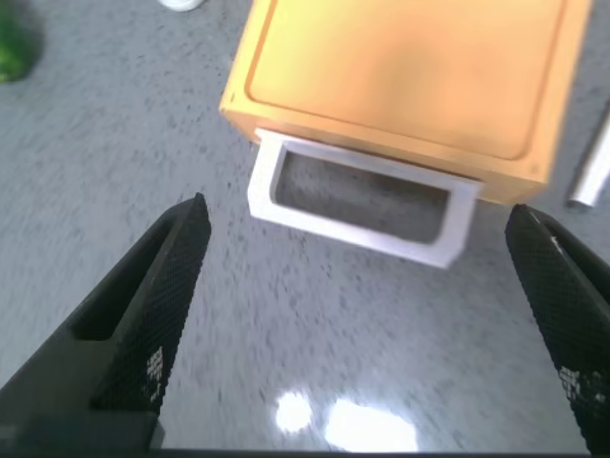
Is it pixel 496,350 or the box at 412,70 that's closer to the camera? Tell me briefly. The closer one is the box at 412,70.
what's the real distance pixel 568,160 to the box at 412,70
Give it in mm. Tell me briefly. Best guess: 141 mm.
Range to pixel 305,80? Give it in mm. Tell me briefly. The depth is 250 mm.
